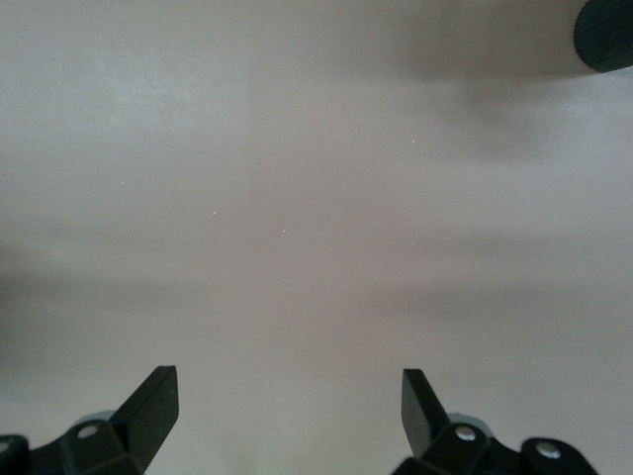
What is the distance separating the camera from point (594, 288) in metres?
0.542

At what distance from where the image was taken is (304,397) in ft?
1.937

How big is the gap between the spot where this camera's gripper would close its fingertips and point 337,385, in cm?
45.3

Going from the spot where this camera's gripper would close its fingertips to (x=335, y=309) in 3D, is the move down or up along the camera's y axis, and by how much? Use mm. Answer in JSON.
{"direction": "down", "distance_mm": 42}

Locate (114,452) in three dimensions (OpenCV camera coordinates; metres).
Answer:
(-0.054, 0.057, 0.101)

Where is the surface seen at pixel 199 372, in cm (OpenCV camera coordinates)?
(-18.3, 20.5, 58.4)

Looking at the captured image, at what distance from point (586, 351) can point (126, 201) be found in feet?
2.298

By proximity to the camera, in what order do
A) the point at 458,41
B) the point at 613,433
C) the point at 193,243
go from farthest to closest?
the point at 613,433 → the point at 193,243 → the point at 458,41

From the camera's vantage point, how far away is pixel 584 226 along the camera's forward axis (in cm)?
52.2

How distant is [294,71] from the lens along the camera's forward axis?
0.484m

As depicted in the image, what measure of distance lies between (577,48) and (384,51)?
0.781ft

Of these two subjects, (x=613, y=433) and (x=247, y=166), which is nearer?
(x=247, y=166)

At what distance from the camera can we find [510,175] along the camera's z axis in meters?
0.509

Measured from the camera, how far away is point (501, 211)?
1.704ft

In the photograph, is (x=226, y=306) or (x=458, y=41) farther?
(x=226, y=306)

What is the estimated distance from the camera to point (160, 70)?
48.7 cm

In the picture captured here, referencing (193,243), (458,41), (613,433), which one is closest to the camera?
(458,41)

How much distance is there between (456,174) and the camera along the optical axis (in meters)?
0.510

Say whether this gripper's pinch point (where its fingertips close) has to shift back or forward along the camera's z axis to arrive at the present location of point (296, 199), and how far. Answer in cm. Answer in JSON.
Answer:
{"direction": "forward", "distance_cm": 35.7}

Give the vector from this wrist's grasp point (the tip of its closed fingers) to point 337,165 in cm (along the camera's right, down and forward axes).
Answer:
(3.6, -15.7, 34.6)

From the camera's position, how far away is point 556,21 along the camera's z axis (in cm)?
46.6

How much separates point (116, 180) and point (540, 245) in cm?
59.2

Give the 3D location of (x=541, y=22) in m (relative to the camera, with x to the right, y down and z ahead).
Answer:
(0.274, -0.267, 0.466)

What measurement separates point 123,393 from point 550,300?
0.660 m

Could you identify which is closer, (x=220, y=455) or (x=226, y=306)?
(x=226, y=306)

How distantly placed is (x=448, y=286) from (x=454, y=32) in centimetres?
33.3

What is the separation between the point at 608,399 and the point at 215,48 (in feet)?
2.489
